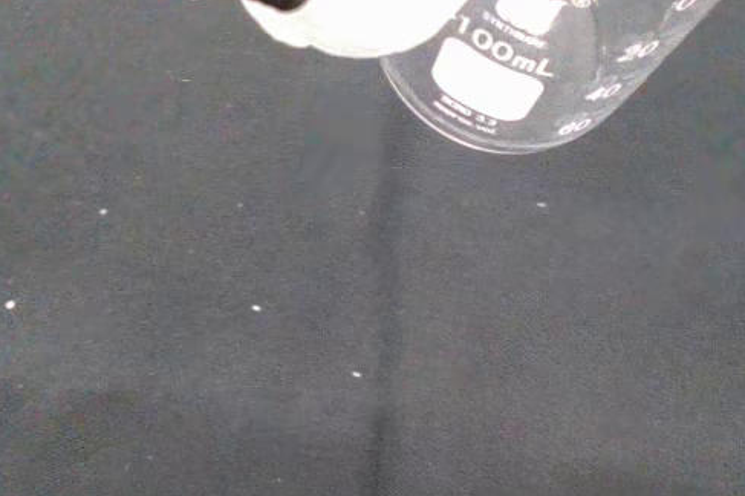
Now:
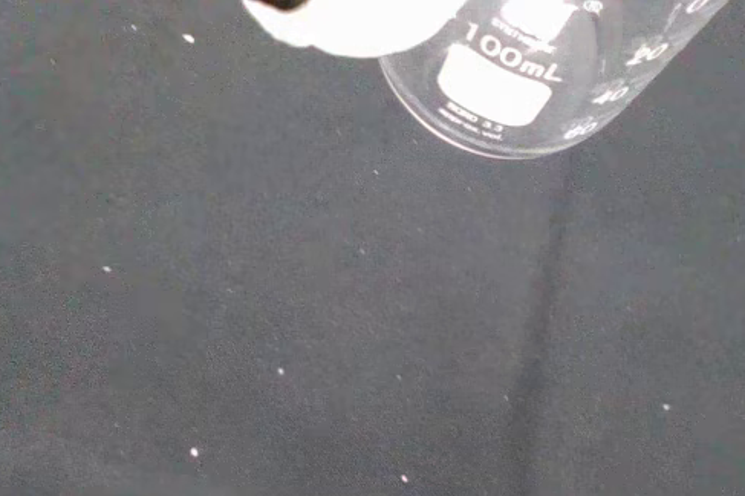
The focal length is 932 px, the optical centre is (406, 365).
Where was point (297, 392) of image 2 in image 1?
[125, 230]
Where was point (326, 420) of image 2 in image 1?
[161, 255]
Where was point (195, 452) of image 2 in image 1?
[11, 302]
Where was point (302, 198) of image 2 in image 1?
[114, 30]
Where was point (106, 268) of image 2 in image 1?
out of view
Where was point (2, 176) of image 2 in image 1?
out of view
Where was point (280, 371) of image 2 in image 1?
[104, 209]
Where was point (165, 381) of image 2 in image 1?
out of view
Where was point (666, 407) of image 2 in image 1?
[543, 207]
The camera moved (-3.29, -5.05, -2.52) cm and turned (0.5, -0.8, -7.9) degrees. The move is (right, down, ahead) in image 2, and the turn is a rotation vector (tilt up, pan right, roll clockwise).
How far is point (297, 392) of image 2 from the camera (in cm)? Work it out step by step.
In image 1: (125, 230)
Lens distortion: small
Corrected for the turn = (125, 230) rotated by (-0.5, 0.8, 7.9) degrees = (160, 203)
Parallax in y = 203 - 392 = -189 px
Pixels from centre = 203 - 365 = -162 px
Depth = (focal length * move down - pixels from centre * move ahead) / parallax = (932 * (-5.05) - (-162) * (-2.52)) / (-189) = (-4706.6 - 408.24) / (-189) = -5114.84 / (-189) = 27.1 cm
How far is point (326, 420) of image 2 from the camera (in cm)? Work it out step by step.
In image 1: (161, 255)
Lens distortion: small
Corrected for the turn = (161, 255) rotated by (-0.5, 0.8, 7.9) degrees = (192, 232)
Parallax in y = 232 - 420 = -188 px
Pixels from centre = 232 - 365 = -133 px
Depth = (focal length * move down - pixels from centre * move ahead) / parallax = (932 * (-5.05) - (-133) * (-2.52)) / (-188) = (-4706.6 - 335.16) / (-188) = -5041.76 / (-188) = 26.8 cm
